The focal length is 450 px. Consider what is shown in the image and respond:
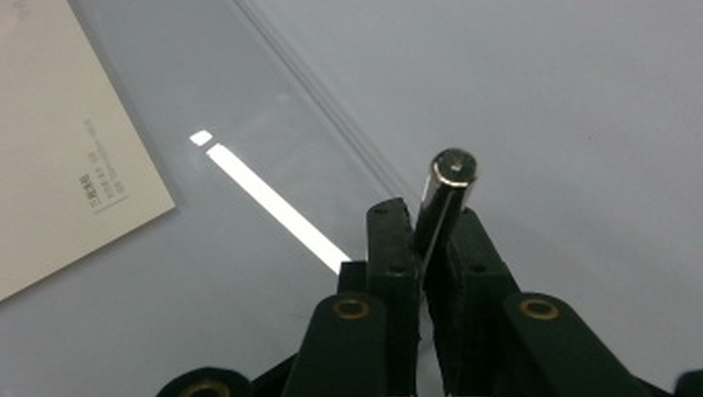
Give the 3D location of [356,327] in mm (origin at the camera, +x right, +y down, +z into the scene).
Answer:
(1, 19, 67)

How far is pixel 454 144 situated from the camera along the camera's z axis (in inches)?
5.36

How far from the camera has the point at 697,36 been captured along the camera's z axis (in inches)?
5.98

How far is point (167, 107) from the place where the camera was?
145 millimetres

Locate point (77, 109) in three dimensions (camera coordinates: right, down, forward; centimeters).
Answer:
(-8.5, -2.8, 14.6)

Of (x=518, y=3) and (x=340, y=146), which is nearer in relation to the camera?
(x=340, y=146)

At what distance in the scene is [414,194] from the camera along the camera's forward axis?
12.9cm

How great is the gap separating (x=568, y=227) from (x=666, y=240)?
27 mm

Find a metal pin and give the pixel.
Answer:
(444,200)

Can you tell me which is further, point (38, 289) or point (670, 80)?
point (670, 80)

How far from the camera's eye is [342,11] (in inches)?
6.35

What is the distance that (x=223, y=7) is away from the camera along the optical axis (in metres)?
0.16

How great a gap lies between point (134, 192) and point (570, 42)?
148 mm

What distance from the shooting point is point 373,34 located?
15.6cm

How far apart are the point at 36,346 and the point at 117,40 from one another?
3.93 inches

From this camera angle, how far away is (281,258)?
0.12 metres

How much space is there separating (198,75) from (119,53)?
0.03 m

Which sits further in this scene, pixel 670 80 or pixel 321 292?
pixel 670 80
